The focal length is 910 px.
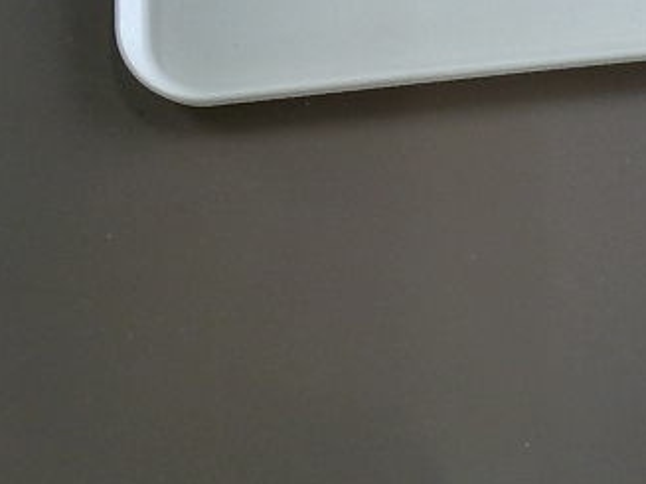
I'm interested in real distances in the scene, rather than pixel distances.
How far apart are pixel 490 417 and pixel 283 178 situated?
0.383 ft

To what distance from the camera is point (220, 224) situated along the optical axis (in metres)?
0.346

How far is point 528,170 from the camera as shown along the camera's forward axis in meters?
0.336

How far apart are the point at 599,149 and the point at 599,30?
0.046 m

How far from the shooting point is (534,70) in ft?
1.112

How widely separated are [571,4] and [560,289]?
0.109m

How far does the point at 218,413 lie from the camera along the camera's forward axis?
12.99 inches

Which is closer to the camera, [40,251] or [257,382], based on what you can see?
[257,382]

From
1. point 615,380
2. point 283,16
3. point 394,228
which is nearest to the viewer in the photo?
point 615,380

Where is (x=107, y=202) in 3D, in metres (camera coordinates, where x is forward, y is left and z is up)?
(0.353, 0.083, 0.015)

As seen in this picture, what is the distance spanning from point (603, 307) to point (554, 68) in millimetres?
90

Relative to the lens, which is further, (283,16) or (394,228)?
(283,16)

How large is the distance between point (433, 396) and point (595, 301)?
0.219 feet

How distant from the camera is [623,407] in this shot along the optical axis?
12.33 inches

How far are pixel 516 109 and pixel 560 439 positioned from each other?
4.80 inches

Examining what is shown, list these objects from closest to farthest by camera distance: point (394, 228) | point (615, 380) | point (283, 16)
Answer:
1. point (615, 380)
2. point (394, 228)
3. point (283, 16)

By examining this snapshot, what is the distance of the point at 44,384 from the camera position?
0.340 meters

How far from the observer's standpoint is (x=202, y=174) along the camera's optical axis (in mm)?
351

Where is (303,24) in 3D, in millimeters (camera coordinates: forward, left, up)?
(358, 8, 85)

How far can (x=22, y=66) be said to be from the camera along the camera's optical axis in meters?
0.371

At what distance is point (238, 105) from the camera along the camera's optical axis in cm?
35.5

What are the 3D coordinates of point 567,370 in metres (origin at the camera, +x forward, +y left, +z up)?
(0.318, -0.086, -0.045)

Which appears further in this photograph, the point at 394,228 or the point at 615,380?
the point at 394,228
